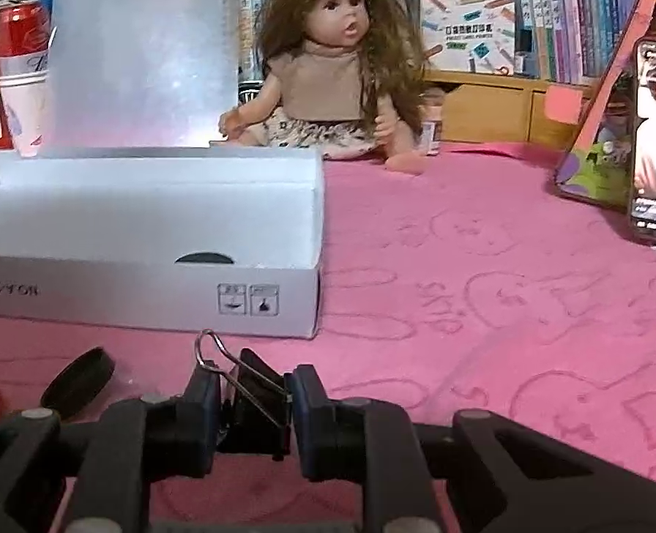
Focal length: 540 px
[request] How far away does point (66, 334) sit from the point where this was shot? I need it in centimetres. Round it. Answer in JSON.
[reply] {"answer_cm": 23}
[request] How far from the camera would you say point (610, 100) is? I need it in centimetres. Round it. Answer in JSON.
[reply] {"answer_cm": 43}
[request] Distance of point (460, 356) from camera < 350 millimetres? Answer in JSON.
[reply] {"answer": true}
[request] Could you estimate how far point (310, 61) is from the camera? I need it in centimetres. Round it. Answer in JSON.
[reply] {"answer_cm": 54}
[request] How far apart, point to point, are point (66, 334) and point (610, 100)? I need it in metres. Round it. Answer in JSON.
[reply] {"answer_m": 0.46}
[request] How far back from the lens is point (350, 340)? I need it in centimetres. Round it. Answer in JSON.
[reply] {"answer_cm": 25}
